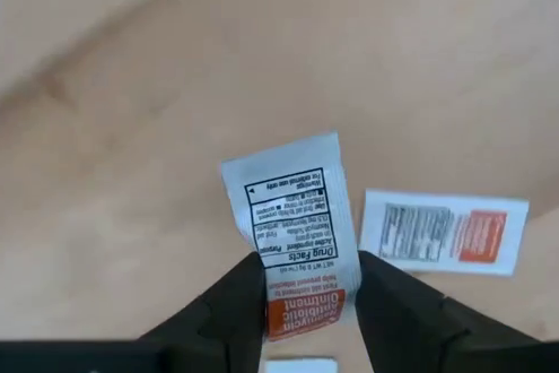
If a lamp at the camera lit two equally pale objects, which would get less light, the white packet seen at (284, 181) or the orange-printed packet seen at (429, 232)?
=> the orange-printed packet
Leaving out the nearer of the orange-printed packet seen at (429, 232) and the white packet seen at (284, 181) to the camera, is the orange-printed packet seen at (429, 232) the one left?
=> yes
